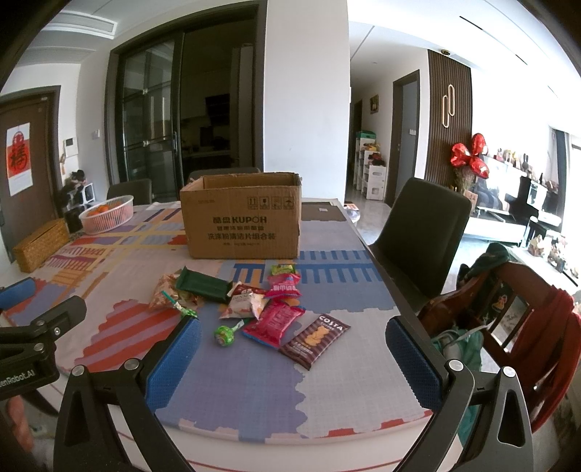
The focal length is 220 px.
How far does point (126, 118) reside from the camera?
1352 mm

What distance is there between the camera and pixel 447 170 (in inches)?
81.26

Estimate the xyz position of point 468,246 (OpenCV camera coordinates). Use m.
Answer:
(2.114, -0.047, 2.112)

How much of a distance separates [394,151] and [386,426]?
3740 mm

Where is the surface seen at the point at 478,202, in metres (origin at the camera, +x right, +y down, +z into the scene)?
(2.354, -0.612, 2.079)

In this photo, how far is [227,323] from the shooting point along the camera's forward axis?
0.959 feet

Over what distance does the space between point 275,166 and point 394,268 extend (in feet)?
3.555

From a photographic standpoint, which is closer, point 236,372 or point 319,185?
point 236,372

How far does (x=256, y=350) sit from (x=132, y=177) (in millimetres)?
2189

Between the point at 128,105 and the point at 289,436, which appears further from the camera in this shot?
the point at 128,105

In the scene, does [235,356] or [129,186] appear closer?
[235,356]

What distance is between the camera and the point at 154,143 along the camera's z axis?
4.927ft

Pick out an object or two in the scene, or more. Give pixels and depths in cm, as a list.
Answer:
- open box [242, 222]: 40.0 cm
- pink pack [273, 323]: 27.6 cm
- mat [338, 396]: 19.7 cm
- green lollipop [220, 334]: 24.8 cm
- brown Costa pack [315, 340]: 26.0 cm
- dark green pack [203, 285]: 32.5 cm

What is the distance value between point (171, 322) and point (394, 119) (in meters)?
3.789

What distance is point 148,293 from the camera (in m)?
0.336

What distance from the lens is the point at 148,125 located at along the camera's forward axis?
4.647 feet

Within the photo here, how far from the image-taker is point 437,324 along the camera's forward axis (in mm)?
417

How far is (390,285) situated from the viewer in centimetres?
36.7
